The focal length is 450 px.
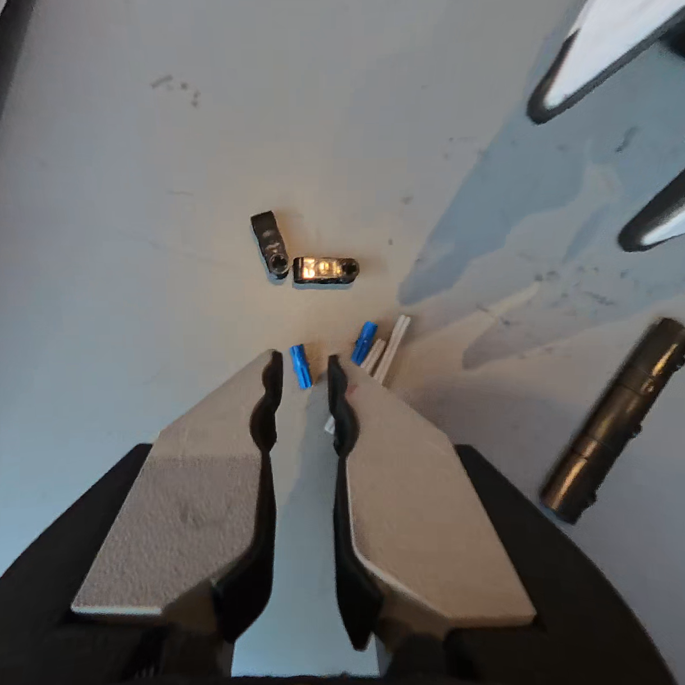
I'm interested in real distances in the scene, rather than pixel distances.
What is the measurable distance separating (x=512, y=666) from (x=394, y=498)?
3.1 cm

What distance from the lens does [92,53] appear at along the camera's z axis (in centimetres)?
16.7

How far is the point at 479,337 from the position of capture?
7.12 inches

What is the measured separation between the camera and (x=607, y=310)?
19.2cm

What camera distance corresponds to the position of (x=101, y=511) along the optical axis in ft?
0.239

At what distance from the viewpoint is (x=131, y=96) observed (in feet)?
0.549

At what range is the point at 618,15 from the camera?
0.315ft

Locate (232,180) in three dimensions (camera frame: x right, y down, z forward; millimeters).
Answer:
(-42, -56, 170)

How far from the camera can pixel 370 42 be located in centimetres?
18.7

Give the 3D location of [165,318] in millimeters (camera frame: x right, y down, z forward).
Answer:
(-65, -7, 160)

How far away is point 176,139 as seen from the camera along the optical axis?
169 millimetres

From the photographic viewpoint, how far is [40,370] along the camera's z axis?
14.9 centimetres

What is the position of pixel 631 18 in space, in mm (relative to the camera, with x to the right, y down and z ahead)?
(51, -57, 95)
